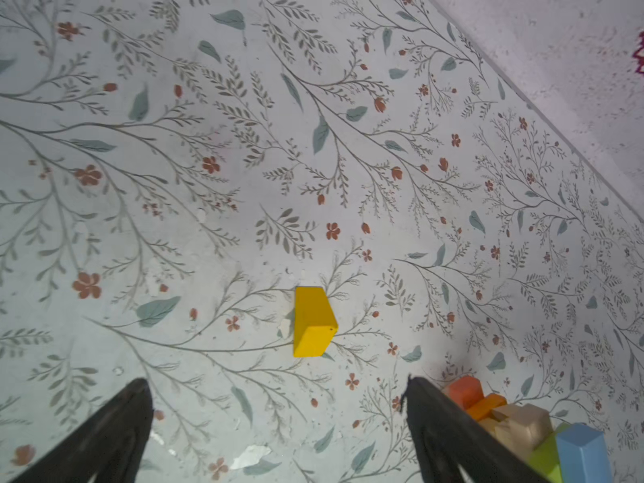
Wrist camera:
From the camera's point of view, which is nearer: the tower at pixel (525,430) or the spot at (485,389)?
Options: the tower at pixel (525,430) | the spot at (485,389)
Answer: the tower at pixel (525,430)
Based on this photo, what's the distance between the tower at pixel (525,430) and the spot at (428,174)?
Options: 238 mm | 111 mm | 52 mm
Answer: 238 mm
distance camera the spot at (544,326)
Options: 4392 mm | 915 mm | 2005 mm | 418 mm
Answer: 418 mm
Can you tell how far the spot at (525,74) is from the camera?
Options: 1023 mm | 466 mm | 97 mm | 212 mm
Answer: 466 mm
